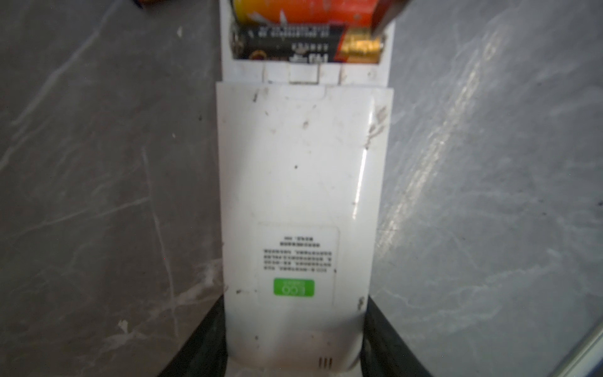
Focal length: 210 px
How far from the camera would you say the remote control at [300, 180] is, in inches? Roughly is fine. 3
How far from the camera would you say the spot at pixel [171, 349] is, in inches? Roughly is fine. 4
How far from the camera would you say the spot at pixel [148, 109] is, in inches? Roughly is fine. 3
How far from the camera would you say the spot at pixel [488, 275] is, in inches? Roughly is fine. 4
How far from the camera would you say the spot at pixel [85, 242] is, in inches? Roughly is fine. 4
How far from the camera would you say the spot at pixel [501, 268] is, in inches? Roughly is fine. 3
